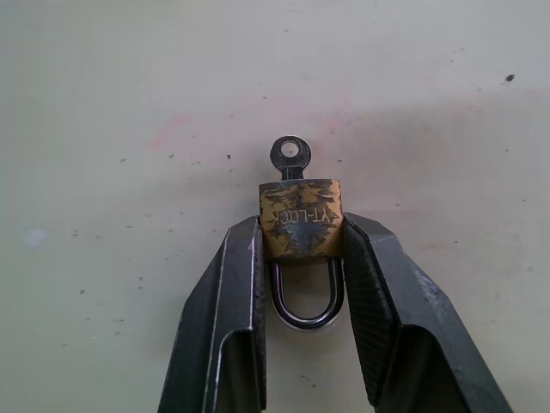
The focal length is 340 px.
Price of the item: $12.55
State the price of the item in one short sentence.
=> The item's price is $12.55.
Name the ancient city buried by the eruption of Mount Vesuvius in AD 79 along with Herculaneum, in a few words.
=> Pompeii, in Roman Italy
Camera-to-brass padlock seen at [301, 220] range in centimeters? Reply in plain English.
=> The brass padlock seen at [301, 220] is at a depth of 9.3 cm.
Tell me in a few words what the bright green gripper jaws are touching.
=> The jaws are black, touching a padlock.
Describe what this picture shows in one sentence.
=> Two dark gripper jaws hold a worn brass padlock with a key in it above a pale, speckled surface.
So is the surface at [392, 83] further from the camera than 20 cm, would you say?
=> No
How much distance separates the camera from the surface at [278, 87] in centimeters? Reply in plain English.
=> The distance between the lens and the surface at [278, 87] is 12.9 cm.
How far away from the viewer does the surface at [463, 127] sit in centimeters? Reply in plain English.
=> From the lens, the surface at [463, 127] is about 12.2 cm away.
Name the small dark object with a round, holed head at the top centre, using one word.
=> Key
